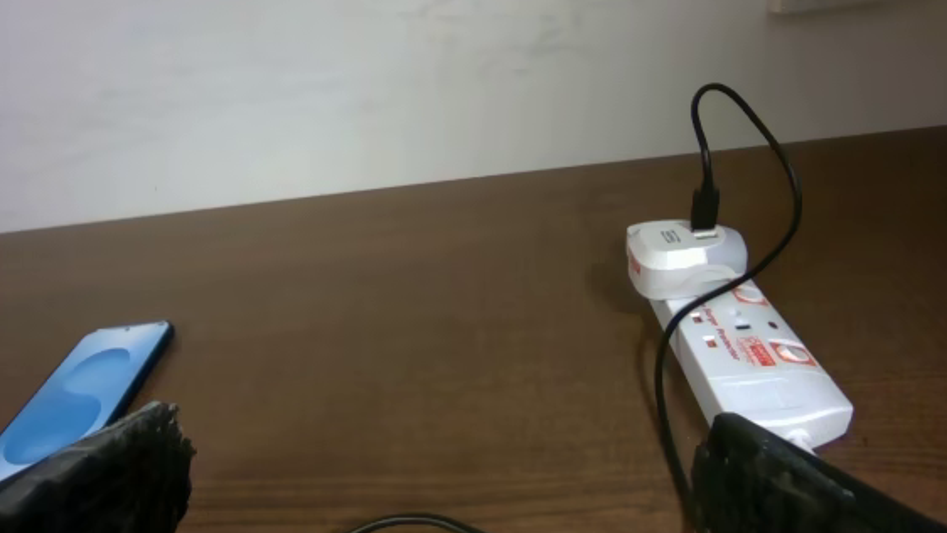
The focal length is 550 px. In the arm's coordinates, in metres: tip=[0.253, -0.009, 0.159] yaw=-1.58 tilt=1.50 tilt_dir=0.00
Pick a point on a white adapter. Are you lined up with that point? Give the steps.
White adapter: at (678, 255)
Going straight down, the gripper lands: below the picture
Offset right in the picture ~ 0.127 m
Offset up in the picture ~ 0.222 m
Picture right, in the arm's axes = (cos(yaw), sin(yaw)) = (cos(-1.58), sin(-1.58)) = (-0.009, -1.000)
Picture up, in the arm's axes = (-sin(yaw), cos(yaw)) = (1.000, -0.009)
Move = offset right * picture right + offset up * picture up = 0.127 * (-0.009, -1.000) + 0.222 * (1.000, -0.009) = (0.221, -0.129) m
Target = tip + move = (0.253, -0.009) + (0.221, -0.129) = (0.474, -0.138) m
Distance to move = sqrt(0.221**2 + (-0.129)**2) = 0.256 m
Lined up (within 0.02 m)? 0.256 >= 0.02, so no
